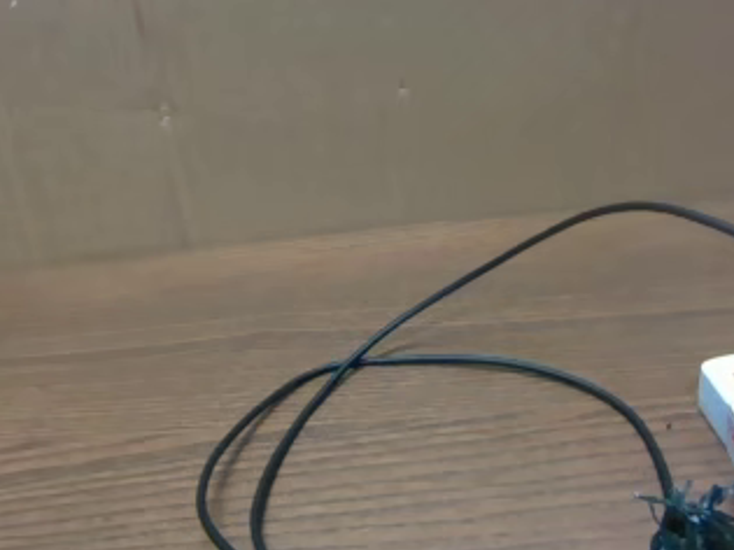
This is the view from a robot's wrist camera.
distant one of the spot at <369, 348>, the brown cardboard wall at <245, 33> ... The brown cardboard wall at <245, 33>.
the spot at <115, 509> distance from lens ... 367 millimetres.
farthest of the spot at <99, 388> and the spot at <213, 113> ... The spot at <213, 113>.
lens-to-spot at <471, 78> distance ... 587 millimetres.
